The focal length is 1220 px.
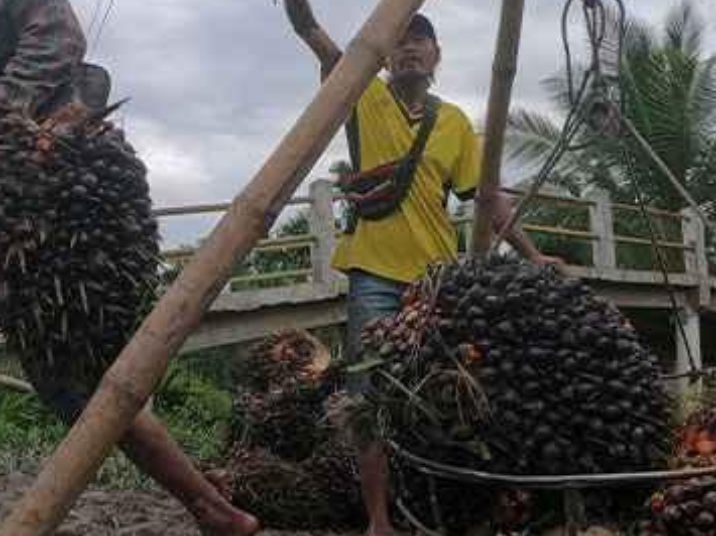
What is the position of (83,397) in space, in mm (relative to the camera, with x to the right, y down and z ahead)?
(-627, 299, 2870)

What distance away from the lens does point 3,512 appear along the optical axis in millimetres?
4579

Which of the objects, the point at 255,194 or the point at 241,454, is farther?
the point at 241,454

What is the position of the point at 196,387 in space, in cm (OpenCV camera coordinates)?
(-125, 94, 969)

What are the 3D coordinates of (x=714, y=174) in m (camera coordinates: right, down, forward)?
(6.24, -1.64, 20.88)

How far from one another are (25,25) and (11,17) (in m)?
0.06

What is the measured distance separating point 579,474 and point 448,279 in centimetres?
45

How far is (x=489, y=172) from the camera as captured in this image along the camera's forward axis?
3157mm

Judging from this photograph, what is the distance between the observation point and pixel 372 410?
2.39 m

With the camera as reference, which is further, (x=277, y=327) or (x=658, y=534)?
(x=277, y=327)

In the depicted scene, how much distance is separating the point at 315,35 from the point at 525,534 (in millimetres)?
1971

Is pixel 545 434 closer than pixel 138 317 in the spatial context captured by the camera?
Yes

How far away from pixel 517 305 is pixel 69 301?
2.88 feet

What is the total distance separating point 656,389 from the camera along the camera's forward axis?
2283 mm

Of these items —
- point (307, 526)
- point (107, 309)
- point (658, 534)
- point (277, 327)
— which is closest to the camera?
point (658, 534)

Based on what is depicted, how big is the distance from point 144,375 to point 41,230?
376 millimetres

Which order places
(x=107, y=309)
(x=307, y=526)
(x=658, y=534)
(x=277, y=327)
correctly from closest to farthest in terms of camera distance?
(x=658, y=534), (x=107, y=309), (x=307, y=526), (x=277, y=327)

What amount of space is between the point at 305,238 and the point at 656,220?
8.29 meters

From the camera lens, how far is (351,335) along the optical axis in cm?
420

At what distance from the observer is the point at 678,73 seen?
70.2ft

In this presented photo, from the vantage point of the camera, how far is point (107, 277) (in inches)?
97.6

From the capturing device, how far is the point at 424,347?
7.47ft

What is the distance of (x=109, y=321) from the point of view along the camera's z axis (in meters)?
2.50
